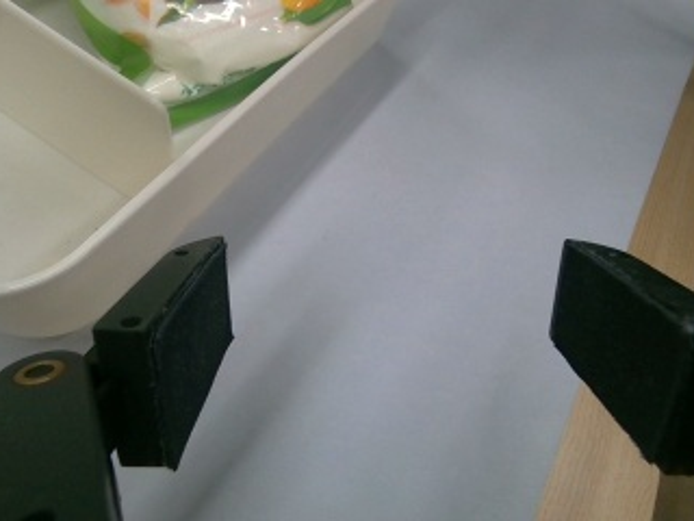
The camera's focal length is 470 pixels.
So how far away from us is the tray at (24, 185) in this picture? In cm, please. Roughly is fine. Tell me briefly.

Close to 16 cm.

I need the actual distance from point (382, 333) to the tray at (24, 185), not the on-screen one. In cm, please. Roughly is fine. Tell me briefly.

Close to 14 cm.

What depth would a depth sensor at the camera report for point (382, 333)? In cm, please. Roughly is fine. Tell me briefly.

It's about 17 cm away.

